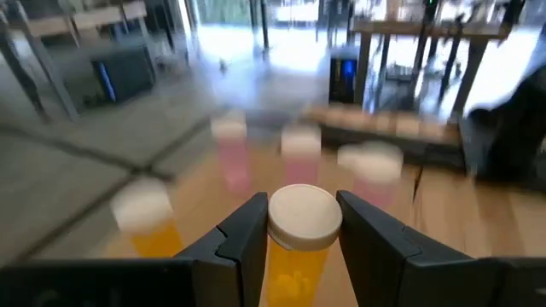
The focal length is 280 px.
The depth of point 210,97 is 2.90 metres.
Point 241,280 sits 0.06 metres from the camera.
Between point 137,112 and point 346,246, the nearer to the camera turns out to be point 346,246.
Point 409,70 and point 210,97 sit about 2.00 metres from each other.
